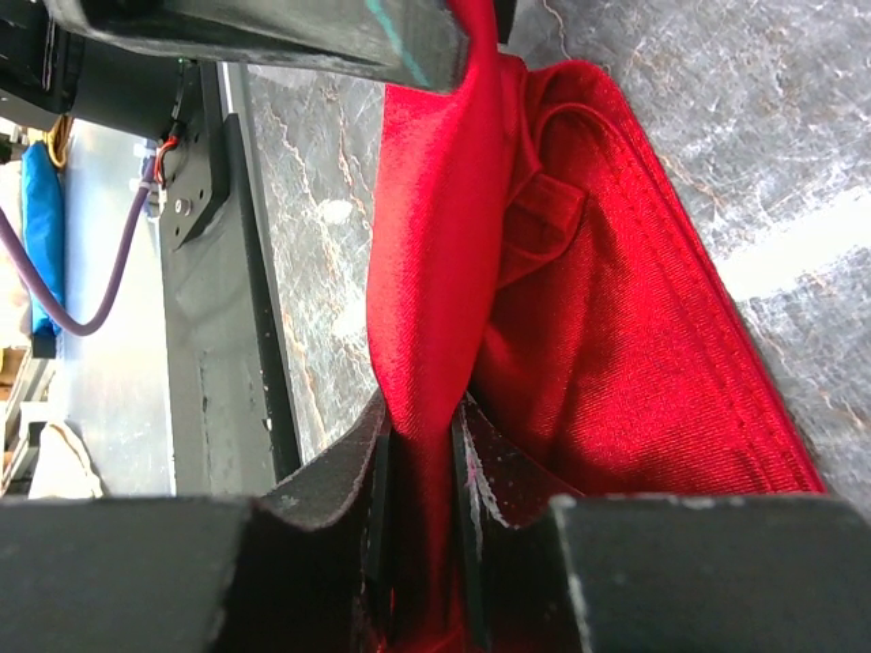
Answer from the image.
From fingertips to the red cloth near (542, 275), what's the distance? Roughly 4.7 cm
